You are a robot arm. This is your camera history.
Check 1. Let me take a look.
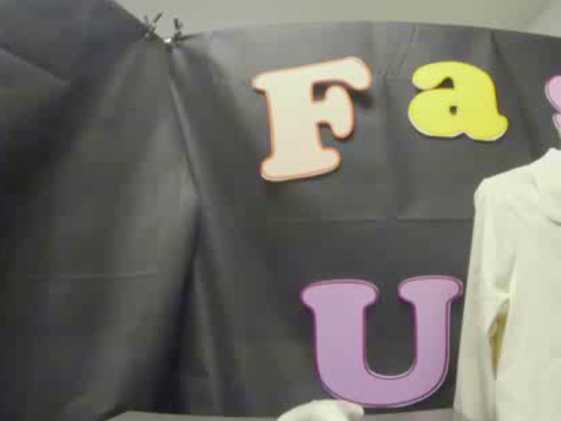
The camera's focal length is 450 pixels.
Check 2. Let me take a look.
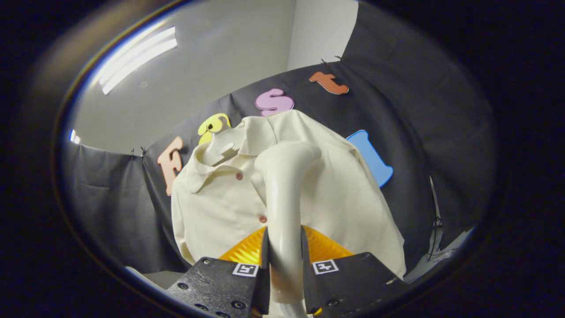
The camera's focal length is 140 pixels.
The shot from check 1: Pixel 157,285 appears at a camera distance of 74.3 centimeters.
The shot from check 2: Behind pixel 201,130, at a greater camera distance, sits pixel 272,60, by 95.4 centimeters.
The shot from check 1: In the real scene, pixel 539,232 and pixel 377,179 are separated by 42.0 centimeters, point to point.
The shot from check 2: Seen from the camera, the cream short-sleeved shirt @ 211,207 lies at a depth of 23.8 centimeters.
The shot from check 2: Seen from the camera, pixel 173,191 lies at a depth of 27.7 centimeters.
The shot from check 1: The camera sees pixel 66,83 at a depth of 68.7 centimeters.
